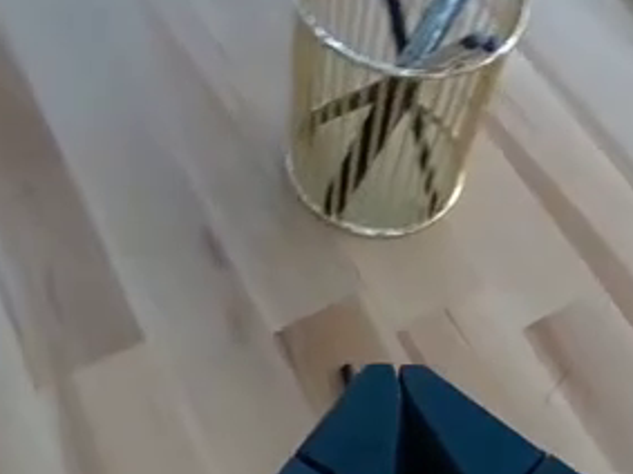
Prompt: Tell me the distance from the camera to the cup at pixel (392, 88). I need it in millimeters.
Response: 231

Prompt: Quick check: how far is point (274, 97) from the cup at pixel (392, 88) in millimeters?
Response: 121

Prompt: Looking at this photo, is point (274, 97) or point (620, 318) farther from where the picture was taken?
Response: point (274, 97)

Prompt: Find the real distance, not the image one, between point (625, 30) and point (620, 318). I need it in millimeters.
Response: 166

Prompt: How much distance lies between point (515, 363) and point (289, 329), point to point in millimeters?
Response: 90

